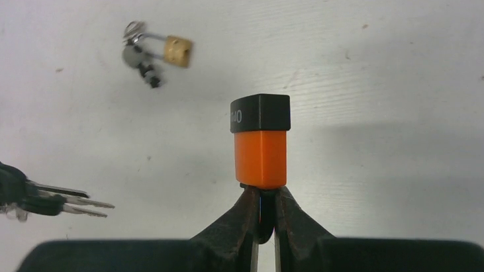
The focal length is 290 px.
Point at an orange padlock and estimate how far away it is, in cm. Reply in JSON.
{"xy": [261, 155], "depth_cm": 12.7}
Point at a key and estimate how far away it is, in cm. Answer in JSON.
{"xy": [44, 203], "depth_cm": 15.4}
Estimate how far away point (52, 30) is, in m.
0.376
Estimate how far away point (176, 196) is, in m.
0.342
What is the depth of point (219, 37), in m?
0.299
